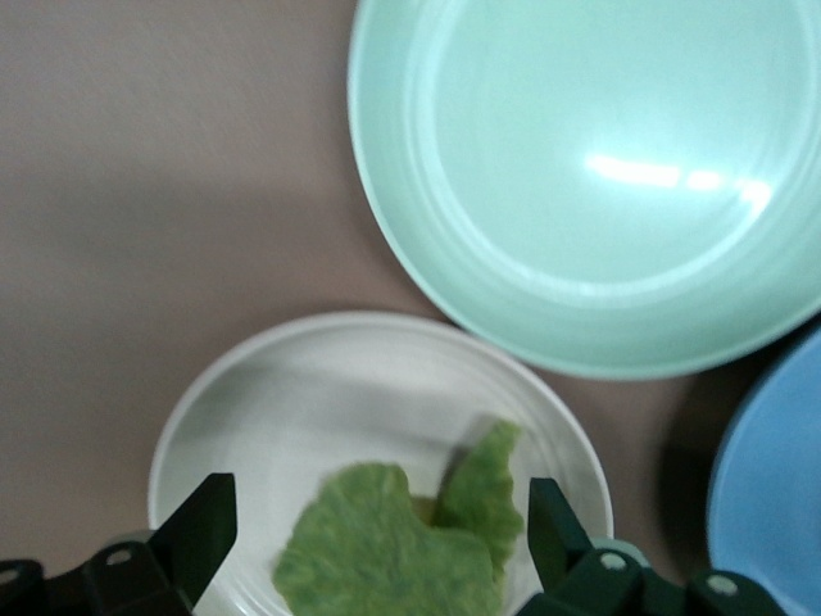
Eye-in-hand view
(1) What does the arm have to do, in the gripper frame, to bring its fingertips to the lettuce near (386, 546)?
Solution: Left: 0.2 centimeters, down: 4.8 centimeters and forward: 5.6 centimeters.
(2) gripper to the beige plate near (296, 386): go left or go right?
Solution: Left.
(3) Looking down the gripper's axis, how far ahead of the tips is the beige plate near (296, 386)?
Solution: About 5.1 centimeters.
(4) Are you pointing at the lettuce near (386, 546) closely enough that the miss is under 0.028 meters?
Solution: No.
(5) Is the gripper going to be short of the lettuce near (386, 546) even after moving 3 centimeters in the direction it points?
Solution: Yes.
